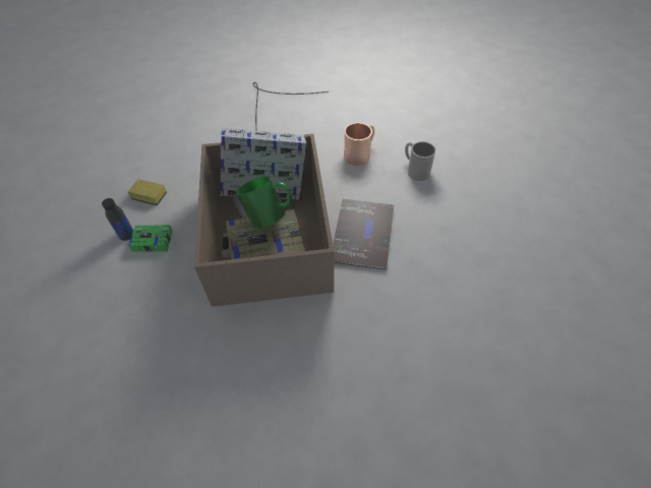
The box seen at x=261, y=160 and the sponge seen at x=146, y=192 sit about 0.37 m from each other.
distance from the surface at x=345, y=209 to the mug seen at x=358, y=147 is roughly 0.21 m
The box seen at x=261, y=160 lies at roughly 1.17 m from the camera.
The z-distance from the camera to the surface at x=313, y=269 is 1.02 m.
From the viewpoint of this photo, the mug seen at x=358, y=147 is 1.33 m away.
